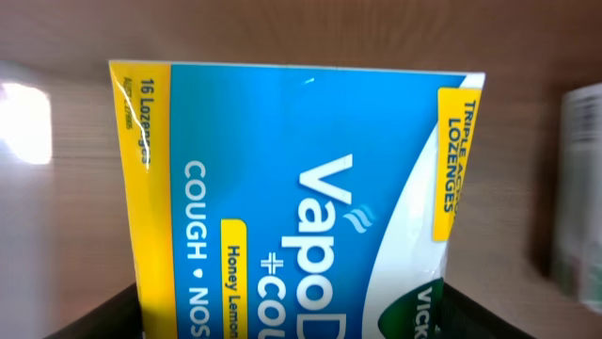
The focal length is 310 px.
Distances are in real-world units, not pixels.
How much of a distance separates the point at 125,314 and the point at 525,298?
22.3cm

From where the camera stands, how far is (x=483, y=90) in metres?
0.179

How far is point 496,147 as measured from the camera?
182 millimetres

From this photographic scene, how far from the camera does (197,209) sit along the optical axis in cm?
6.2

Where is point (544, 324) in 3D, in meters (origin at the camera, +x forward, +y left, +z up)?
(0.189, -0.154, -0.098)

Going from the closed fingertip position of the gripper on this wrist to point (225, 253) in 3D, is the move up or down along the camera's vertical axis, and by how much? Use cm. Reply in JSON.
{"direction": "up", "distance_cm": 1.7}

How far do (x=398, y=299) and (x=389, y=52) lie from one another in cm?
15.1

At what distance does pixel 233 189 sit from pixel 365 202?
27 mm

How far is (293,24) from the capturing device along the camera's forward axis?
0.177 metres

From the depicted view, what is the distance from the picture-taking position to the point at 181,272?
0.209 feet

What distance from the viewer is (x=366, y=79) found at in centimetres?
6.1

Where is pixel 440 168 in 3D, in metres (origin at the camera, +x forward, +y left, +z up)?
(0.063, -0.030, 0.000)

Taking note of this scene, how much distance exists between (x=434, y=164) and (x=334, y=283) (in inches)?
1.29

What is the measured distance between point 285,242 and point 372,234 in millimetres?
18

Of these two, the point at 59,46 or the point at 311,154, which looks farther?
the point at 59,46

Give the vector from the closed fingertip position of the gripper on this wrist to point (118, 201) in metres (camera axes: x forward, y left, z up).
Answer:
(0.092, 0.110, 0.014)

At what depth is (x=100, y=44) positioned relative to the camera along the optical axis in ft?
0.588

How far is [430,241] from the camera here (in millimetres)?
65

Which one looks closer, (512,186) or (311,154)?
(311,154)

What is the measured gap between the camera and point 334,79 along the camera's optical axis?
0.060 metres

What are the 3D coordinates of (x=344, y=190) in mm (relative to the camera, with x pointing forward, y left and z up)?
(63, -10, -5)

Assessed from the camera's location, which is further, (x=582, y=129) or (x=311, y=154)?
(x=582, y=129)

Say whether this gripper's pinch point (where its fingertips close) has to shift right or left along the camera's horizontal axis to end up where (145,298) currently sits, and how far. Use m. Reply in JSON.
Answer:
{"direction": "left", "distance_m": 0.032}

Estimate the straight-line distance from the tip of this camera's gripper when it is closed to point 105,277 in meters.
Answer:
0.157
